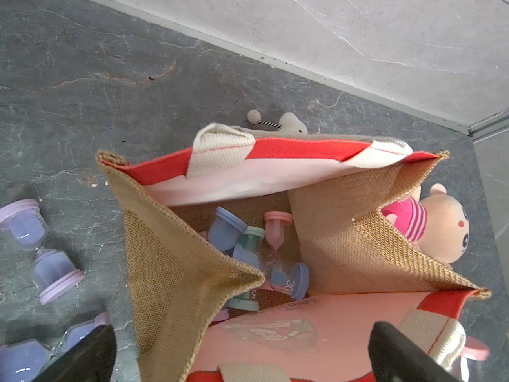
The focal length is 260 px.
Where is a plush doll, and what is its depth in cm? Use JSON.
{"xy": [289, 125], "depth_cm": 42.8}
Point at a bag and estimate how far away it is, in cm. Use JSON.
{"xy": [276, 370], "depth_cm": 15.5}
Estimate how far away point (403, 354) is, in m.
0.080
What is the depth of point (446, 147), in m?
0.627
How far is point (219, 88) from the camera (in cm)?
44.3
